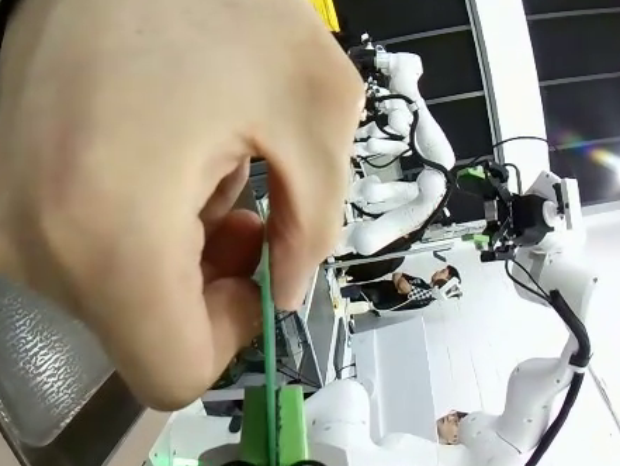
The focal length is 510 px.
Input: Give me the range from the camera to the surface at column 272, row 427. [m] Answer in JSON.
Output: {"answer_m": 0.12}
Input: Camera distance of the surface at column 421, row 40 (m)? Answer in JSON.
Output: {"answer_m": 5.75}
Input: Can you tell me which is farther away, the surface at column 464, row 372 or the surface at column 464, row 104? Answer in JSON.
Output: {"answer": "surface at column 464, row 104"}
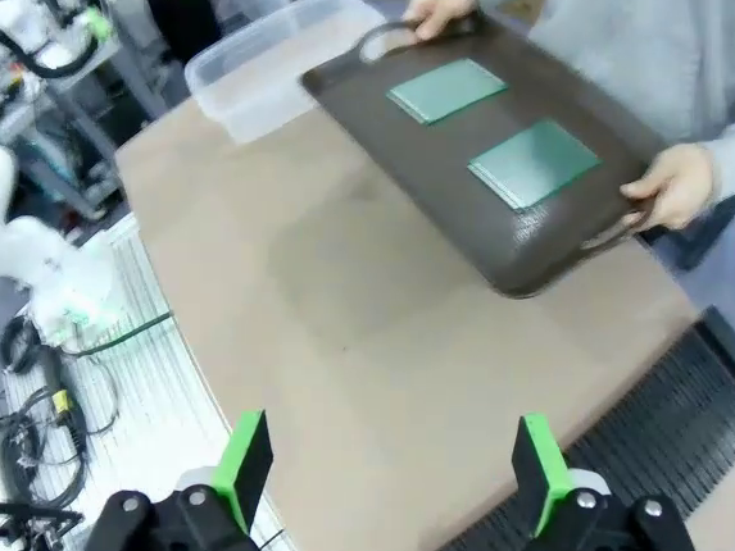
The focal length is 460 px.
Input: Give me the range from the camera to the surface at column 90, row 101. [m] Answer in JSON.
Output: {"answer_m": 1.90}
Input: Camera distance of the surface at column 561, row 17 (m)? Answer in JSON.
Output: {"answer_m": 0.52}
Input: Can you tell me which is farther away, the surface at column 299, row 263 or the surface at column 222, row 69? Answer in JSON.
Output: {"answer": "surface at column 222, row 69"}
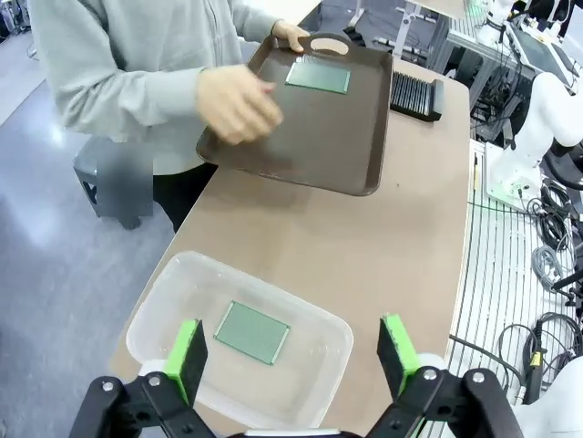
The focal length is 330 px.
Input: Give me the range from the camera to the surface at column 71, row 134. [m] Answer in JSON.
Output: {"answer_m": 1.95}
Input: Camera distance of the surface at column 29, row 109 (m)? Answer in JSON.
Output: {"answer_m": 2.10}
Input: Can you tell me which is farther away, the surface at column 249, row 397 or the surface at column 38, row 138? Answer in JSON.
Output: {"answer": "surface at column 38, row 138"}
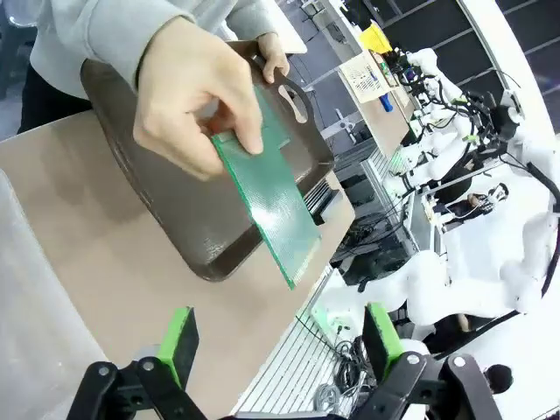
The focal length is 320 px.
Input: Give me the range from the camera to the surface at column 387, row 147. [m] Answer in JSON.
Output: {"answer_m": 1.81}
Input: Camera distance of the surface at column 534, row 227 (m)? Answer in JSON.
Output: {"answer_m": 0.68}
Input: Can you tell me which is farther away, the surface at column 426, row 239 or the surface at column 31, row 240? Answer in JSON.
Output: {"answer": "surface at column 426, row 239"}
